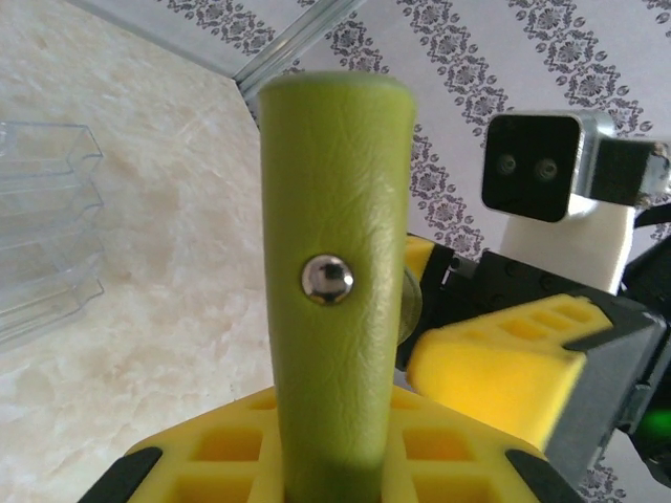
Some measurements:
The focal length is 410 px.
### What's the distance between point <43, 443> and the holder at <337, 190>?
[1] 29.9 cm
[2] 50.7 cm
1

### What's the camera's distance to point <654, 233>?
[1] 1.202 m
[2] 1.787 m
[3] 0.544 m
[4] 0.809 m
3

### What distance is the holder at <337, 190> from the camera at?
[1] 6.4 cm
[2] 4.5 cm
2

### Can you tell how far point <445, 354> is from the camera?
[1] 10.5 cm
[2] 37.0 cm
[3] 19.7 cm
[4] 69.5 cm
1

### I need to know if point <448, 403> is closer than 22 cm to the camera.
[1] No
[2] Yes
2

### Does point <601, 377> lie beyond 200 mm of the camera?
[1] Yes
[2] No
2

